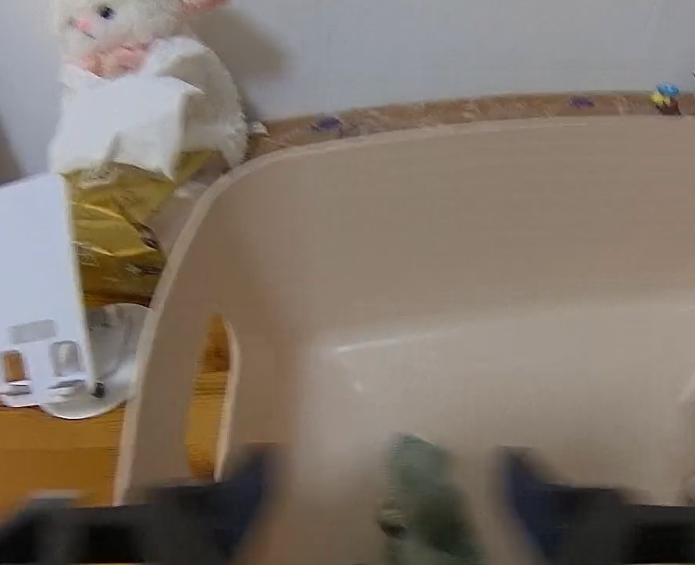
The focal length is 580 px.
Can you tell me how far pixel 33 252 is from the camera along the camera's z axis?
0.892 feet

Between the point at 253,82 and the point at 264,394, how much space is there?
374 millimetres

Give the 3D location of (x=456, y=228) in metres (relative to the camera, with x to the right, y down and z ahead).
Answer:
(0.051, -0.026, 0.272)

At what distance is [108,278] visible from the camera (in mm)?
366

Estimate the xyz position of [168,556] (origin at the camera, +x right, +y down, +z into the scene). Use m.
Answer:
(-0.027, 0.039, 0.075)

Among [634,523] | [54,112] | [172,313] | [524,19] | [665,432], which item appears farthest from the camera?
[54,112]

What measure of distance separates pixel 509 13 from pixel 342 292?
1.174ft

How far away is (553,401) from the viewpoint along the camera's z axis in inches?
10.54

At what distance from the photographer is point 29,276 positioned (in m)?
0.273

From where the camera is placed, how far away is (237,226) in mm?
245

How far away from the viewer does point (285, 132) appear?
538 mm

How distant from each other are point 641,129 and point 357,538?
8.81 inches

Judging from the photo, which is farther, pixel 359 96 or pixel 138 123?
pixel 359 96

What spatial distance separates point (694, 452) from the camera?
22.9 cm

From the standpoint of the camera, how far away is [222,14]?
491 millimetres

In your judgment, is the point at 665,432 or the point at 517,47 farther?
the point at 517,47

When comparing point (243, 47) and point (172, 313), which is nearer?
point (172, 313)

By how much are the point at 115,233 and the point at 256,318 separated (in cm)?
14.3

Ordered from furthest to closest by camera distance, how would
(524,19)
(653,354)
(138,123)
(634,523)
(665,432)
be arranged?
(524,19) → (138,123) → (653,354) → (665,432) → (634,523)

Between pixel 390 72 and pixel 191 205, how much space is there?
0.865 ft

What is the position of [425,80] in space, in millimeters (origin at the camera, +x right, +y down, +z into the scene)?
(73, -196, 537)

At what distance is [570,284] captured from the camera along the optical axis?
11.50 inches

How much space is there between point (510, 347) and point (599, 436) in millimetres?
69
